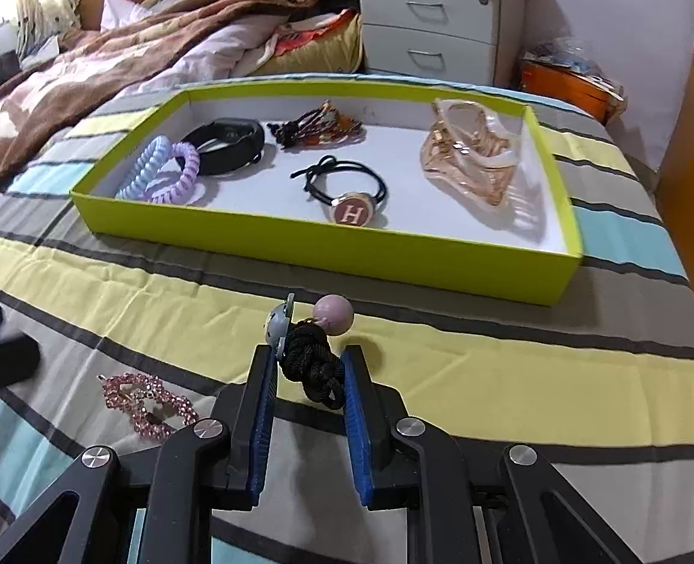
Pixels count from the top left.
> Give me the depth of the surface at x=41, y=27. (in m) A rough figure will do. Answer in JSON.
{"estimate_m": 1.37}
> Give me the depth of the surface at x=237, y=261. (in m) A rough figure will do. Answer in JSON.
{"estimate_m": 0.18}
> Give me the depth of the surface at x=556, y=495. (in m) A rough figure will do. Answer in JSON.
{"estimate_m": 0.06}
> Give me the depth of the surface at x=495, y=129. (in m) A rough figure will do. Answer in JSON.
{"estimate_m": 0.18}
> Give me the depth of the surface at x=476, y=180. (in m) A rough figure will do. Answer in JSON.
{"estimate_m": 0.18}
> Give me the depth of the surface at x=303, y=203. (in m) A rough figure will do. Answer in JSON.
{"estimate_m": 0.20}
